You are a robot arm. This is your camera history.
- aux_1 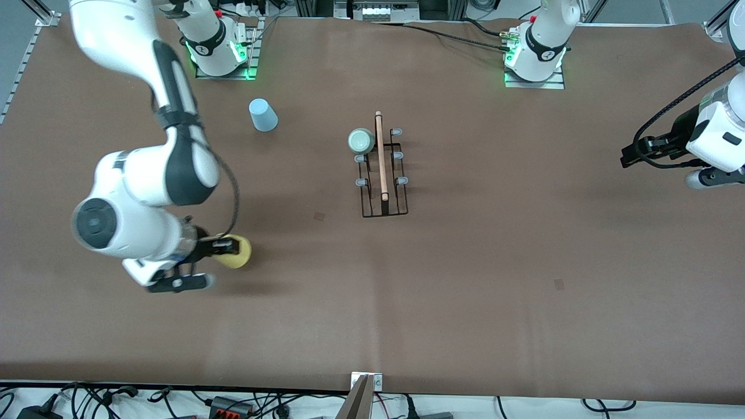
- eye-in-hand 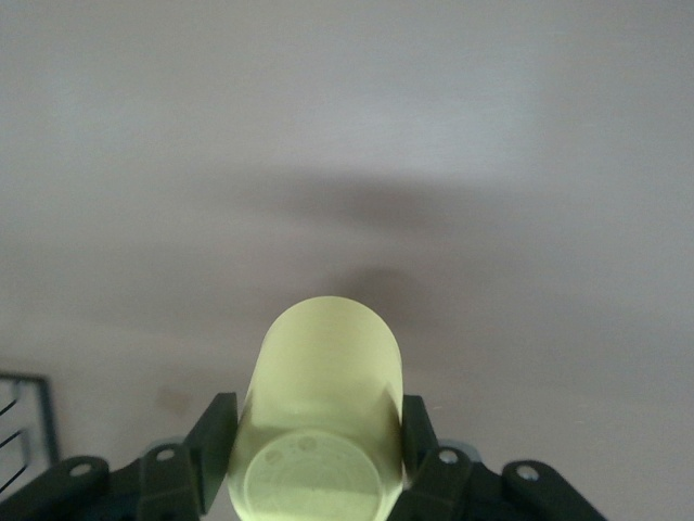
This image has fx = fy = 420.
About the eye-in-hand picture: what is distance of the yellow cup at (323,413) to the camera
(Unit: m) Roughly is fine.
0.13
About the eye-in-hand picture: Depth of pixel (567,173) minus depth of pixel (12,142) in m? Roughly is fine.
-0.05
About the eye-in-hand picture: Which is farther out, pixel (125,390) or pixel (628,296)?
pixel (125,390)
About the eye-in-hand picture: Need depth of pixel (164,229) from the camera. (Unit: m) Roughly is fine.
0.34
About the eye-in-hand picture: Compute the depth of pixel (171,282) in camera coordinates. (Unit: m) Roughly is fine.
0.35
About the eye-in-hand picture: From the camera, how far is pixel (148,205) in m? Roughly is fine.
0.34
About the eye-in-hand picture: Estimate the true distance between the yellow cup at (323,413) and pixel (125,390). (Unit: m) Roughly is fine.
0.34
